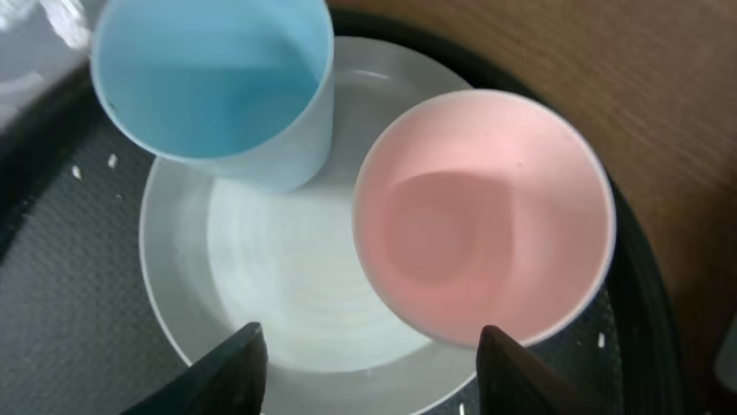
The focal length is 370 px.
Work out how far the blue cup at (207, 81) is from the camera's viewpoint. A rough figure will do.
~0.16m
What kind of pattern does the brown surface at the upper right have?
Wood grain
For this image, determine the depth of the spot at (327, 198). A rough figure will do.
~0.20m
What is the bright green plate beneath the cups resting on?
The plate is pale whitish-grey, not bright green, and it rests on a dark surface.
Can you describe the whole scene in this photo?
Two cups, one light blue and one pink, are together with a pale round plate on a dark, round-edged surface. Brown wood shows at the upper right, and two dark gripper fingers reach in from the bottom.
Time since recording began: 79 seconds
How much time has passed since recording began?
79 seconds
